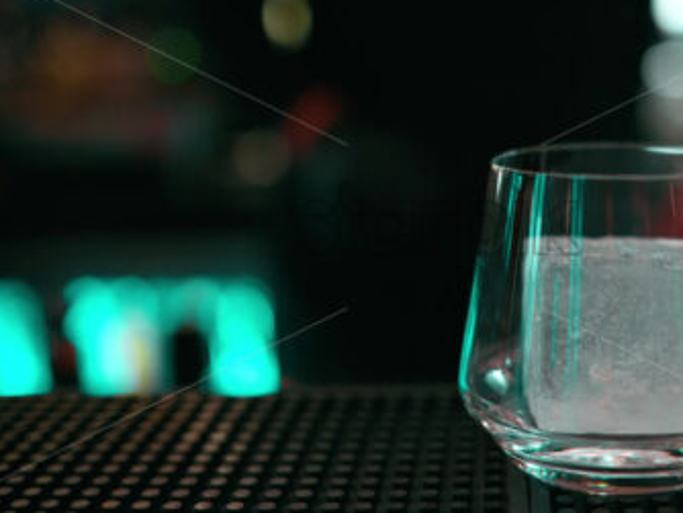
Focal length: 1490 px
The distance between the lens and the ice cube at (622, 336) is 404mm.
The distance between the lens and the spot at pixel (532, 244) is 416mm.
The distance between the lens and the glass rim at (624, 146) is 463mm.
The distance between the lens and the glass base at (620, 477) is 413mm.
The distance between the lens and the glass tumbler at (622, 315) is 403mm.
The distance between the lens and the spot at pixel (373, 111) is 605mm.
